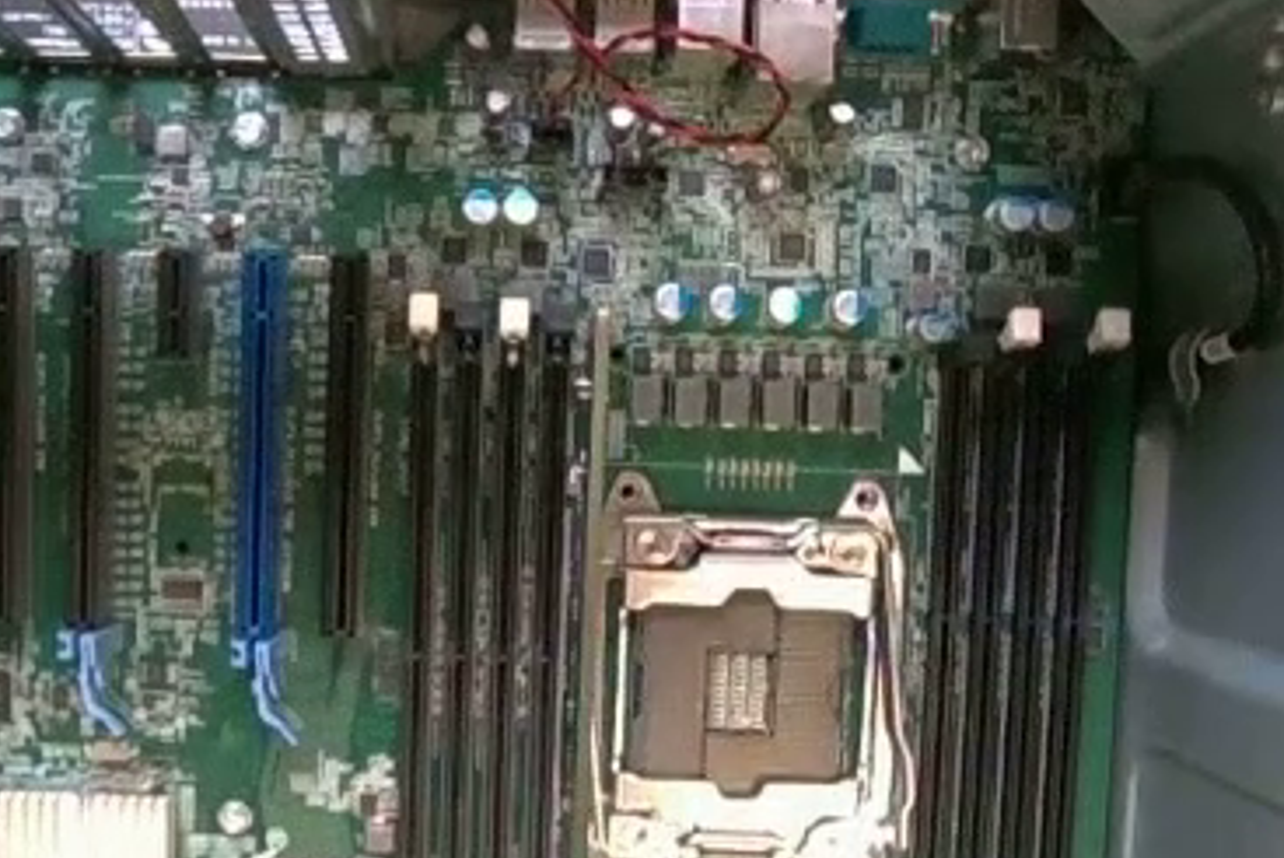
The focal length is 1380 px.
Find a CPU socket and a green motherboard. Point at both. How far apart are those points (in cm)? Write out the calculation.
CPU socket: at (753, 674), depth ≈ 32.9 cm
Green motherboard: at (281, 330), depth ≈ 32.3 cm
Gap across the image ≈ 13.8 cm
Depth gap = 32.9 - 32.3 = 0.6 cm
Straight-line distance = √(gap across the image² + depth gap²) = √(13.8² + 0.6²) = 13.8 cm
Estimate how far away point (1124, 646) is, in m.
0.327
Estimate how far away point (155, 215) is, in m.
0.328
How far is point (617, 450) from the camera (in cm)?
32.8
